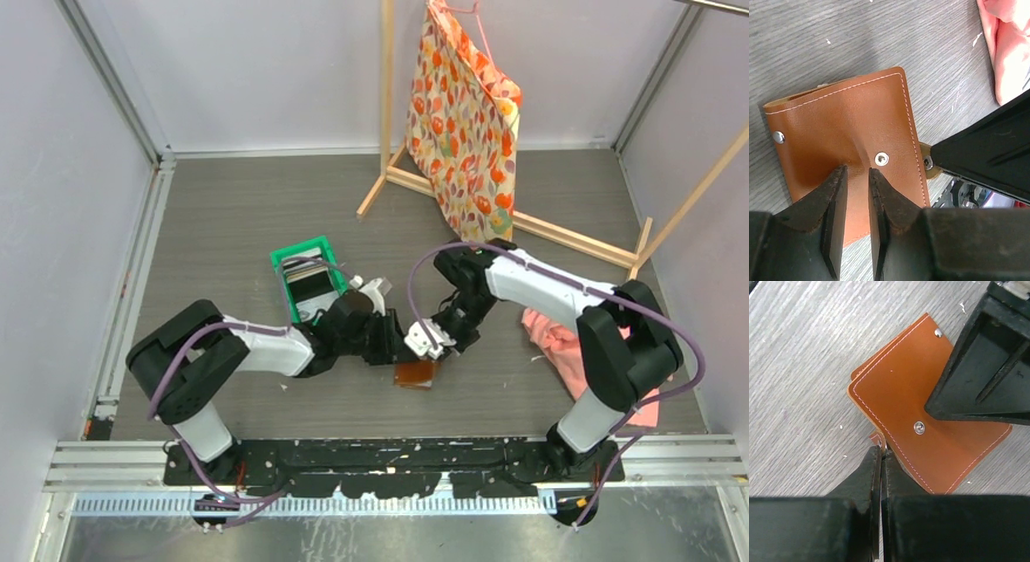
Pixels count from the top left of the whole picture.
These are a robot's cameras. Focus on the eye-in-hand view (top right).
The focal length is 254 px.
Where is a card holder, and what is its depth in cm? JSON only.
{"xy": [846, 129], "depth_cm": 13.7}
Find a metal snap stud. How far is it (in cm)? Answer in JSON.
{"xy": [881, 158], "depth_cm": 15.3}
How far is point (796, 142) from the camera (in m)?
0.123
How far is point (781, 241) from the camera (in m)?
0.041
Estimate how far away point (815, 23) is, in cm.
13.4
